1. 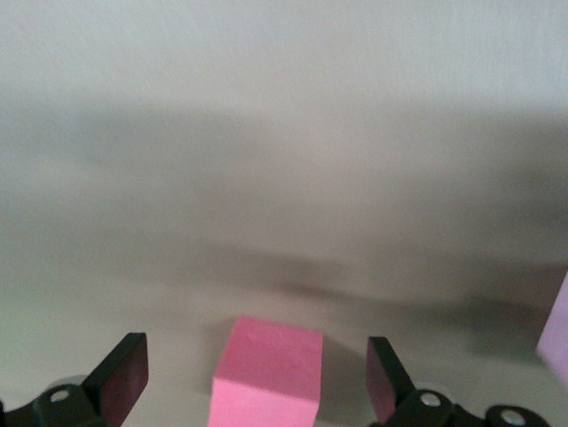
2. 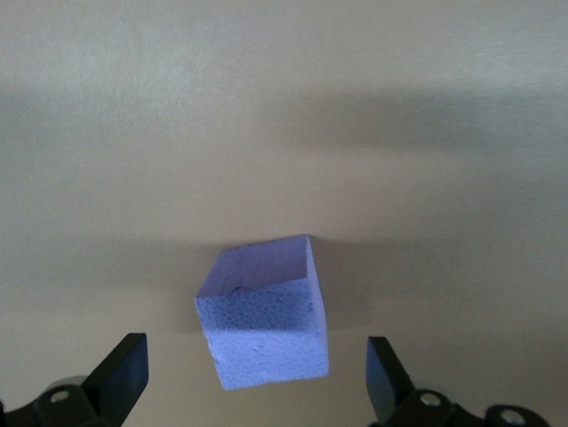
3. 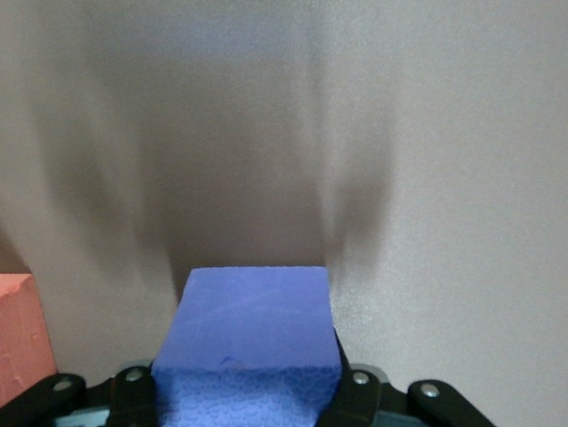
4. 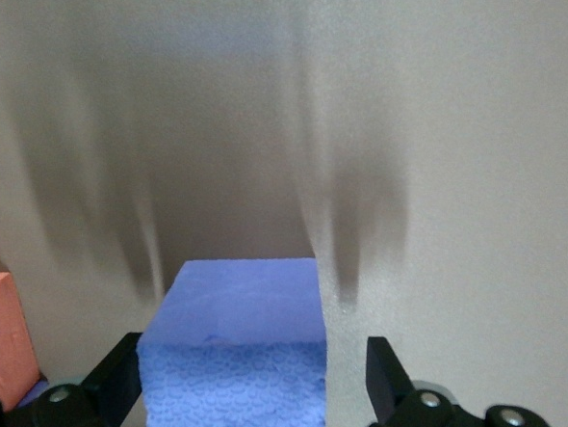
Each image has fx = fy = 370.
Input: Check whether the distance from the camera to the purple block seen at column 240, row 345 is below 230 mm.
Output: yes
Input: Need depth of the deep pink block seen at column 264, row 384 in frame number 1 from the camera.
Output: 205 mm
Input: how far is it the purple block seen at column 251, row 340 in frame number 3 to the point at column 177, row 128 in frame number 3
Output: 87 mm
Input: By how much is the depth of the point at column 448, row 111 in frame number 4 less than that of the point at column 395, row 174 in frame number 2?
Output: 78 mm
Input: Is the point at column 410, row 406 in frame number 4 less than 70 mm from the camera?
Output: no
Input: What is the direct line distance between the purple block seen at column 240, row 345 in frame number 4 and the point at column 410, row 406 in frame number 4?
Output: 50 mm
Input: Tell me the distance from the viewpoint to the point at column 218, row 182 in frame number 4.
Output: 157 mm
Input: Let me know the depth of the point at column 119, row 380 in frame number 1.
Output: 124 mm
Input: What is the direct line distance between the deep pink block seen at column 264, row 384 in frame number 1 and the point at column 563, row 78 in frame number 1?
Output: 220 mm
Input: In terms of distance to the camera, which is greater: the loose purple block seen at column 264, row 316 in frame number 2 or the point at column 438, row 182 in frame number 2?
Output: the point at column 438, row 182 in frame number 2
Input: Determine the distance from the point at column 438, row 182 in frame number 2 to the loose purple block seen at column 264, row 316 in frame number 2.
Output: 132 mm
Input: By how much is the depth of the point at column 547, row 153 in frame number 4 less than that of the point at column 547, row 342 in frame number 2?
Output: 105 mm
